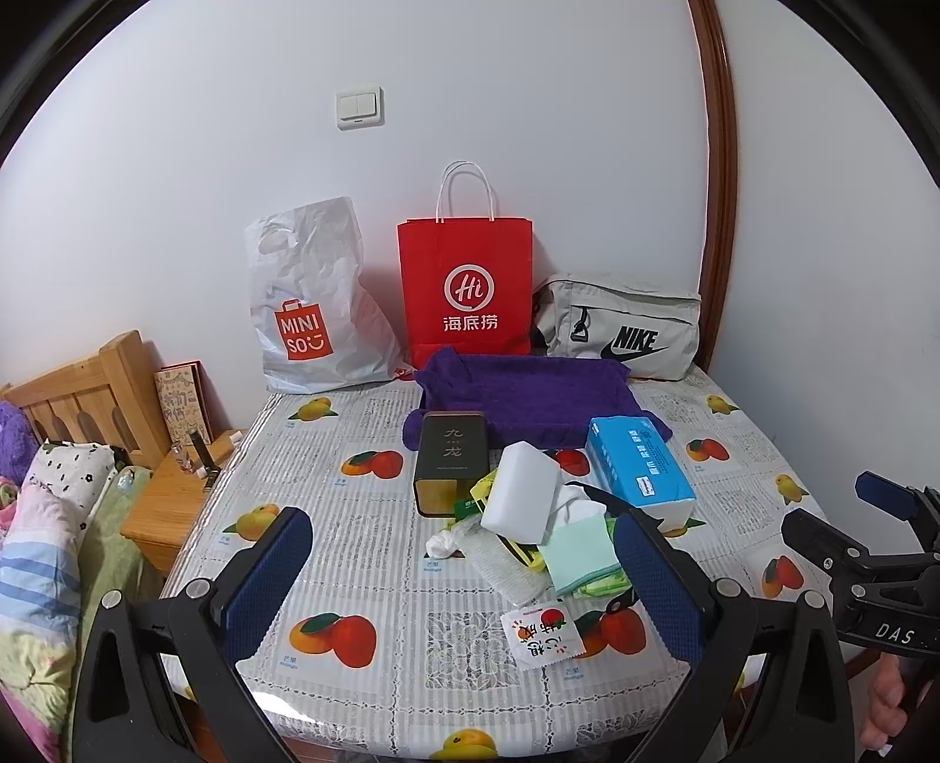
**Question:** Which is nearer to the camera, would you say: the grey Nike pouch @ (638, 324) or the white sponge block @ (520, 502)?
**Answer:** white sponge block

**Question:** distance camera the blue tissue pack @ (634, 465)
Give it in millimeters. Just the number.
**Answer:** 371

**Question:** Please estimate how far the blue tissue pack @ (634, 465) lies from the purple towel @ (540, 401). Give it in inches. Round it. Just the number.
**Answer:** 9

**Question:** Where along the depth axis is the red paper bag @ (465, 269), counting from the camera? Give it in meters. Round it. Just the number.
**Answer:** 0.58

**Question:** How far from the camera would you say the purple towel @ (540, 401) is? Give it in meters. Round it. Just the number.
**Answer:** 0.58

